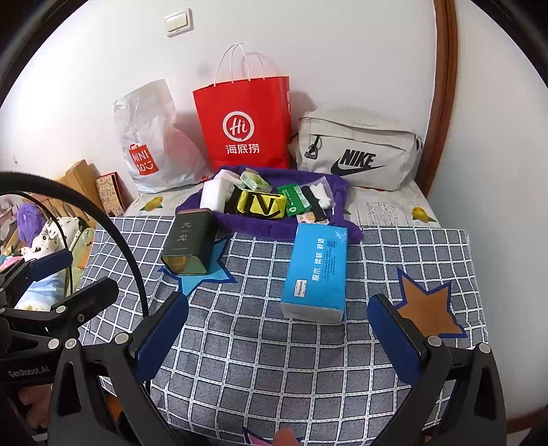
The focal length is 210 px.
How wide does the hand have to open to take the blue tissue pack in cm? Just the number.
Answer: 8.5
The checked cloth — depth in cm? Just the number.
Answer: 27.3
